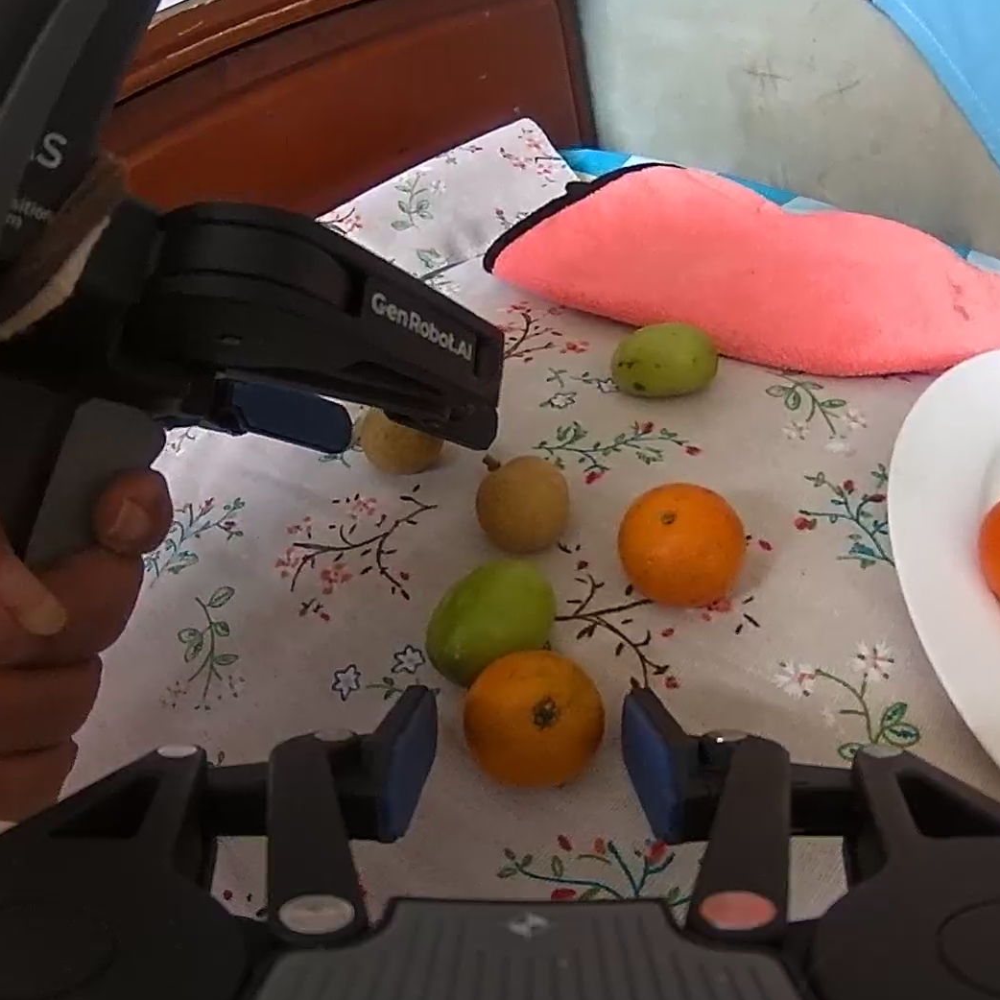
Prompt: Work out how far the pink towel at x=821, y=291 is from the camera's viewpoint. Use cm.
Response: 24.4 centimetres

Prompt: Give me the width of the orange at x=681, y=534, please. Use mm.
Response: 33 millimetres

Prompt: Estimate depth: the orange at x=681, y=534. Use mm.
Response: 174 millimetres

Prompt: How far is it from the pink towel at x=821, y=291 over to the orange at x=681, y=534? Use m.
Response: 0.138 metres

